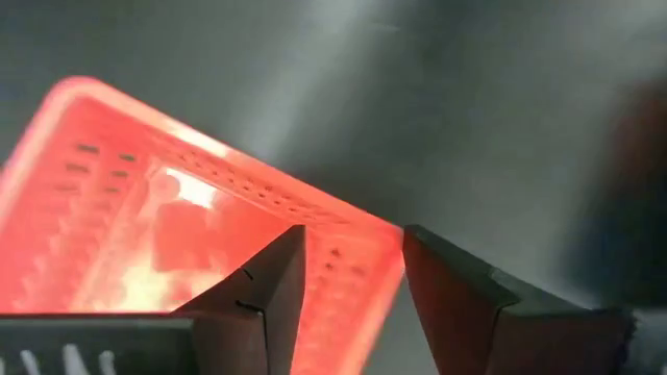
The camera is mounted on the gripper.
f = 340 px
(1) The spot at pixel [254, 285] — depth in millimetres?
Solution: 67 mm
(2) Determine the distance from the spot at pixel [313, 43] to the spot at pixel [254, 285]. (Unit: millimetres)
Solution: 138 mm
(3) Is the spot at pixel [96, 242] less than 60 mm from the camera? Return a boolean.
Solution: false
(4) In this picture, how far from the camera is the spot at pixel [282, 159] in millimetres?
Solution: 168 mm
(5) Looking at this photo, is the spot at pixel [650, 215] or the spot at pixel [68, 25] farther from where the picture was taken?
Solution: the spot at pixel [650, 215]
